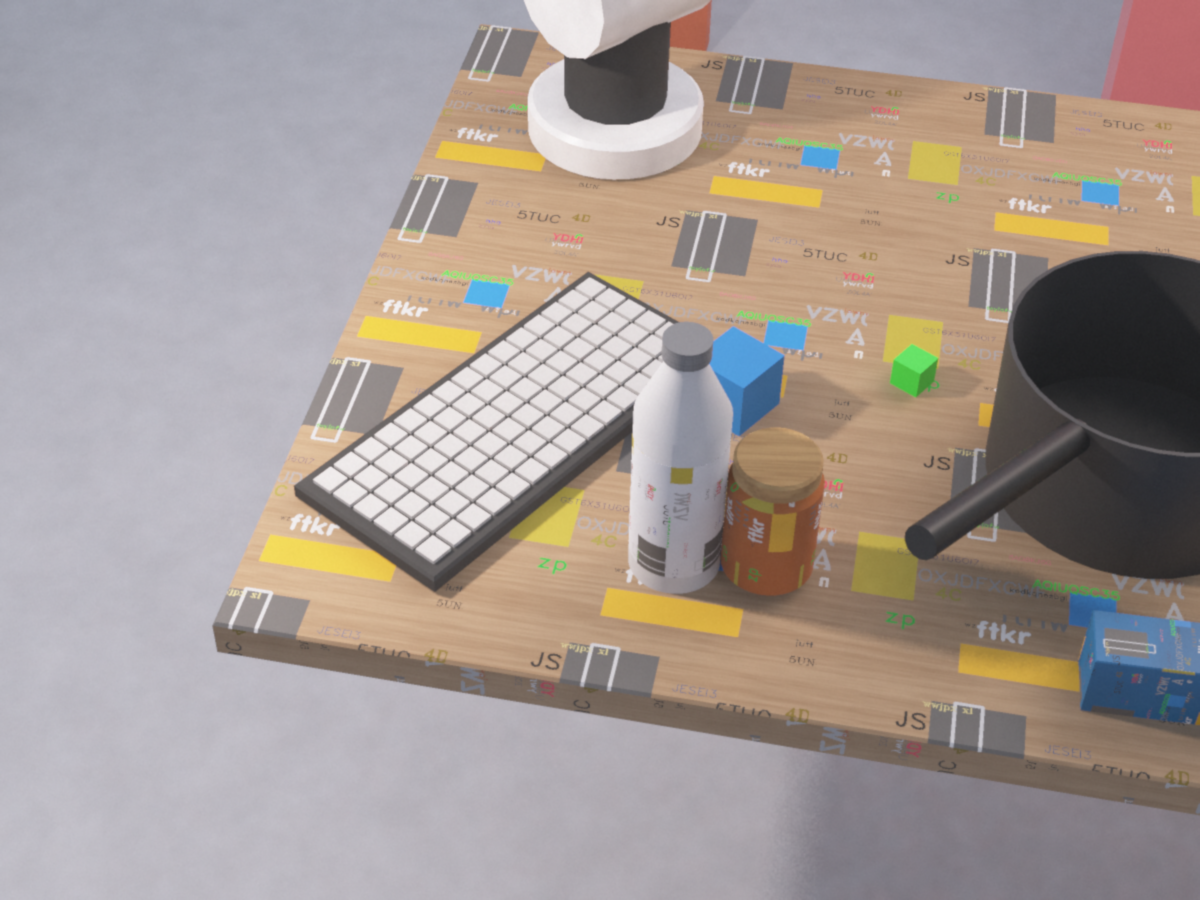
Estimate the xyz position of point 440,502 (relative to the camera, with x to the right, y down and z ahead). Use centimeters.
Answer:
(-10.5, 3.5, 127.0)

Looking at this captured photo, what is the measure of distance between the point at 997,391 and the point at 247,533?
3.542ft

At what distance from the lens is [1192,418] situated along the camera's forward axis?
4.454 ft

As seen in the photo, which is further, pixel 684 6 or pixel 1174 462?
pixel 684 6

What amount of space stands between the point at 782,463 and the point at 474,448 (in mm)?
236

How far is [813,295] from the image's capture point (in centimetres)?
145.4

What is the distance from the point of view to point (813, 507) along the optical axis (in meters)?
1.19

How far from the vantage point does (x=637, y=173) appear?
1546 millimetres

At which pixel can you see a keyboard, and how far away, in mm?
[495, 433], 1320 mm

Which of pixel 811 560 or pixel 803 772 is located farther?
pixel 803 772

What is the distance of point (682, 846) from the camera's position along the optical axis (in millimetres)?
1852

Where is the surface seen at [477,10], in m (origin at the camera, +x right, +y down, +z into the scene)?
(-0.185, -0.663, 2.909)

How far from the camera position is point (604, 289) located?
4.696 ft

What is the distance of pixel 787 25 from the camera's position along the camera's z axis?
2892 mm

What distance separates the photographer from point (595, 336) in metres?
1.39

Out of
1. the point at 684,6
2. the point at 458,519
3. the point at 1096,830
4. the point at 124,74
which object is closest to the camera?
the point at 458,519

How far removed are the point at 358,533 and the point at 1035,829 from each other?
90.0 centimetres

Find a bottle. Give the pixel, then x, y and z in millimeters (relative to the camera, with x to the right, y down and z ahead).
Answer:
(679, 466), at (48, 10, 1158)

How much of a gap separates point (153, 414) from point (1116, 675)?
1407mm
